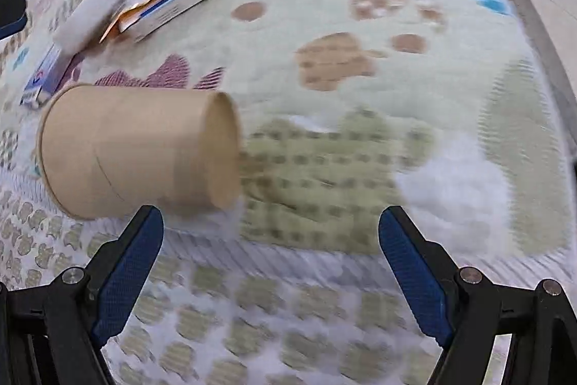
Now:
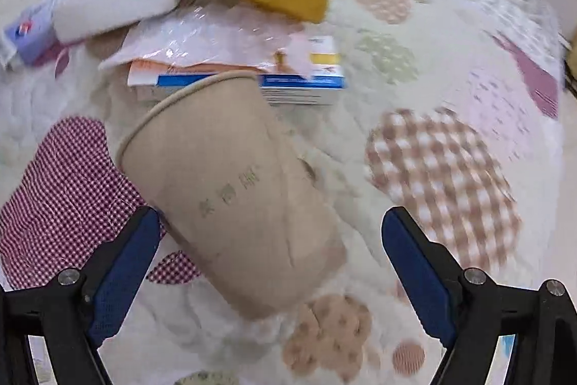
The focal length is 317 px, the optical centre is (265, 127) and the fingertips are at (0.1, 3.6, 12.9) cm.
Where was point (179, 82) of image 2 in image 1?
[152, 8]
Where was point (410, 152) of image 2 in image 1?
out of view
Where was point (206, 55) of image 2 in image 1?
out of view
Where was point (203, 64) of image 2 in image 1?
out of view
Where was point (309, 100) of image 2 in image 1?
out of view
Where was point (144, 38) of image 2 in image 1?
[119, 10]
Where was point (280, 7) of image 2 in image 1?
out of view
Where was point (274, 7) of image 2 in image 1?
out of view
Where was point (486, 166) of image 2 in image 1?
out of view
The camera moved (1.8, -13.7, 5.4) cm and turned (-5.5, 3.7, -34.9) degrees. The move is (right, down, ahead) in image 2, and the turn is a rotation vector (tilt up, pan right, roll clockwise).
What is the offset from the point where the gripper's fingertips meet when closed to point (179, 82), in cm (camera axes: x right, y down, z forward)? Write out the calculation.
In image 1: (152, 8)
Lens distortion: too large to triangulate
Estimated depth: about 16.8 cm
Right of the camera: about -4.7 cm
Down from the camera: about -2.5 cm
From the fingertips = (right, down, depth) - fingertips = (-4.7, -2.5, 16.8) - (0.1, 3.6, 12.9) = (-4.8, -6.1, 3.9) cm
Is that point where the fingertips would close? no
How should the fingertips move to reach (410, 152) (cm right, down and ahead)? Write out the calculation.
In image 1: out of view, so can't triangulate
Estimated depth: about 18.8 cm
Right of the camera: about 9.3 cm
Down from the camera: about 1.6 cm
From the fingertips = (right, down, depth) - fingertips = (9.3, 1.6, 18.8) - (0.1, 3.6, 12.9) = (9.2, -2.0, 5.9) cm
Is that point where the fingertips would close? no
